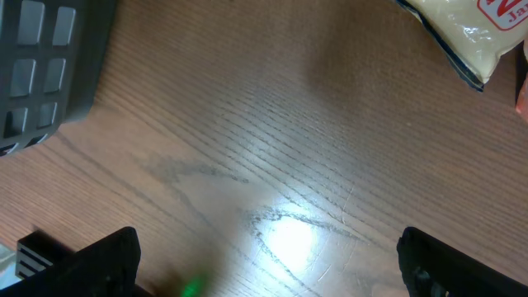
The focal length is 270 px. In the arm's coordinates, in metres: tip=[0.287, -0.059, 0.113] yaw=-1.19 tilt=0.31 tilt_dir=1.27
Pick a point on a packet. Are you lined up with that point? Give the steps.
Packet: pixel (477, 28)
Spot straight below the gripper: (302, 151)
Gap right in the picture ≈ 0.088 m
Gap up in the picture ≈ 0.082 m
Picture right, in the arm's axes = (cos(yaw), sin(yaw)) = (cos(-1.19), sin(-1.19)) = (0.372, -0.928)
Picture up, in the arm's axes = (-sin(yaw), cos(yaw)) = (0.928, 0.372)
Move = gap right × picture right + gap up × picture up = 0.088 × (0.372, -0.928) + 0.082 × (0.928, 0.372) = (0.109, -0.051) m
Target = tip + move = (0.287, -0.059) + (0.109, -0.051) = (0.396, -0.110) m
Distance to move = √(0.109² + (-0.051)²) = 0.120 m
Lined up (within 0.02 m)? 0.120 ≥ 0.02, so no
